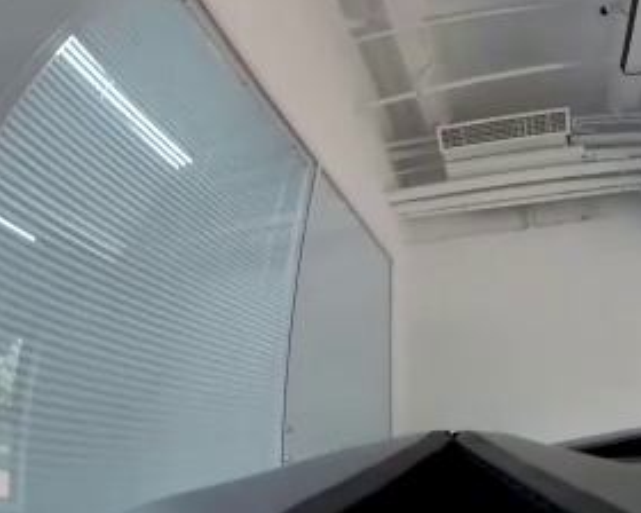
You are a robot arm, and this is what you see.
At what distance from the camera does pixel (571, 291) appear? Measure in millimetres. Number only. 1888
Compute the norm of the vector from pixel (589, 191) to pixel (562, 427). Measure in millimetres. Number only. 1601
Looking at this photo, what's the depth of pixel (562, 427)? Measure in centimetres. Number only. 161.8
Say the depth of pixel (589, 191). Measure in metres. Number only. 1.825
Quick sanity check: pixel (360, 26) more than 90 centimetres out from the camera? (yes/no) yes
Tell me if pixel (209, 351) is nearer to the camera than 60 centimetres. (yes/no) no
